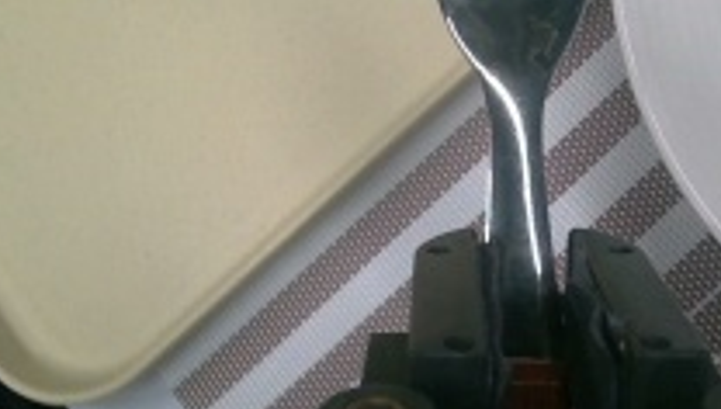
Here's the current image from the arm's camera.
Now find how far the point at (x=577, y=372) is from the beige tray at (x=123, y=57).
Around 20 centimeters.
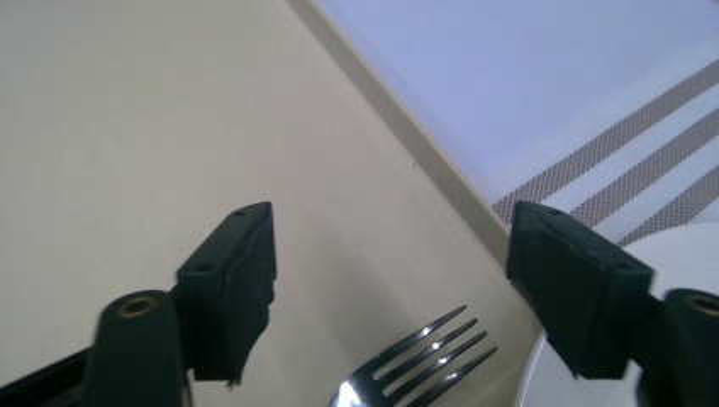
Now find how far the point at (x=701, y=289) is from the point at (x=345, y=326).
Around 13 centimeters.
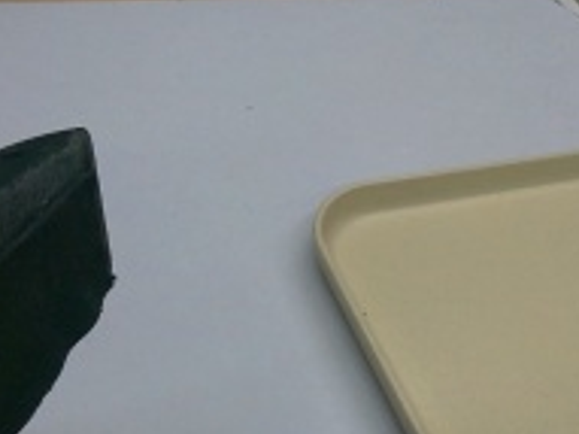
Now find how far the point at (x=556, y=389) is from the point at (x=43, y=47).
Around 32 centimeters.
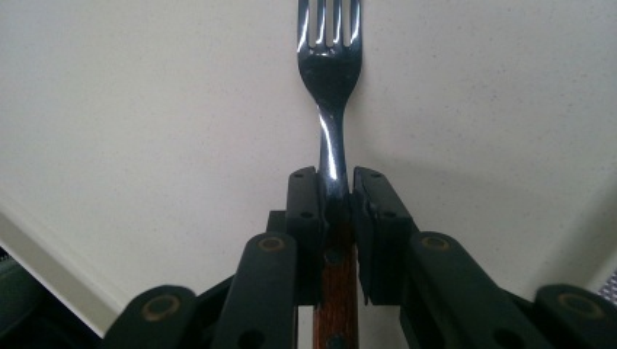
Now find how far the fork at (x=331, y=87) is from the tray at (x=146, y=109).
Around 10 centimeters.
